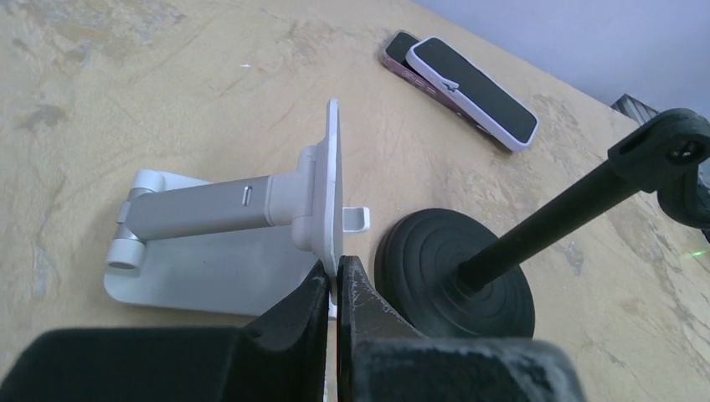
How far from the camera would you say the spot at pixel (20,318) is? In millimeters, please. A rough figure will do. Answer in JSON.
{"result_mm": 143}
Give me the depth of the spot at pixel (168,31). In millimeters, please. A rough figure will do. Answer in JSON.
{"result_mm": 269}
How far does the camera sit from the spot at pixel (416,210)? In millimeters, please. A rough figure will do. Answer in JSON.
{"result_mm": 266}
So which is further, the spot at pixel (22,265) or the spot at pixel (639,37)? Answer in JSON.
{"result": "spot at pixel (639,37)"}
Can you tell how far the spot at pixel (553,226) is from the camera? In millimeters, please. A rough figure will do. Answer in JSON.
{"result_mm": 169}
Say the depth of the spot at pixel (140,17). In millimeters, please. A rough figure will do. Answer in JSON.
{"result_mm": 266}
